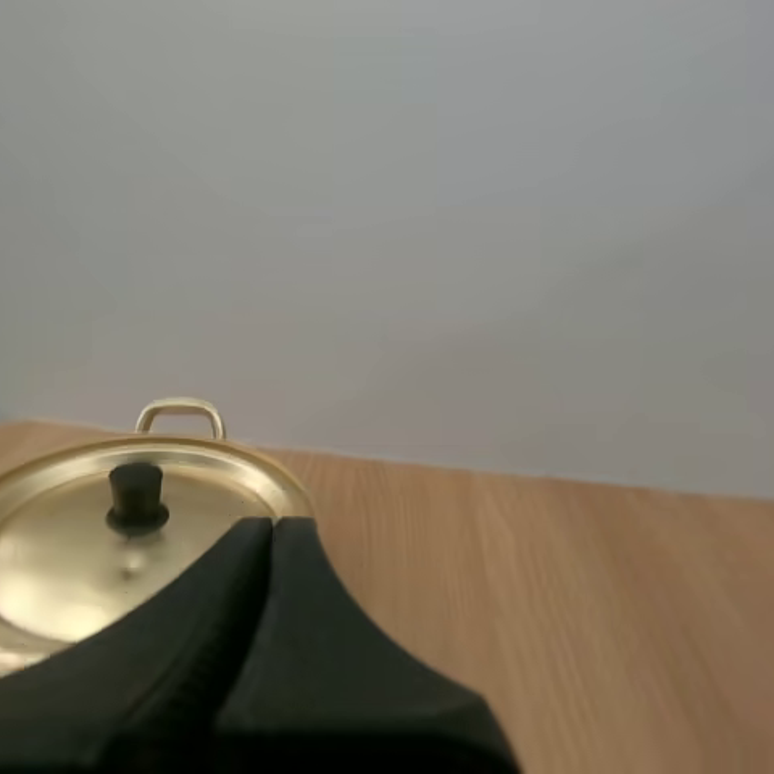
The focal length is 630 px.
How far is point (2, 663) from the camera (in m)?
0.198
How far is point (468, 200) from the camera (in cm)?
42.9
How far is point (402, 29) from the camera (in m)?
0.391
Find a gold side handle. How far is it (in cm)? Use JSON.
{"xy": [184, 407], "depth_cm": 37.6}
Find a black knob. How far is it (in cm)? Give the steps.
Location: (137, 511)
Opposite edges: (137, 463), (137, 536)
Apparent size = 536 − 463 = 73 px
Real size ≈ 3.1 cm
Distance from the camera = focal length × real size ÷ apparent size = 630 × 3.1 ÷ 73 = 26.8 cm
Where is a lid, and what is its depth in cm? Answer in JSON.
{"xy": [66, 540], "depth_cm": 26.6}
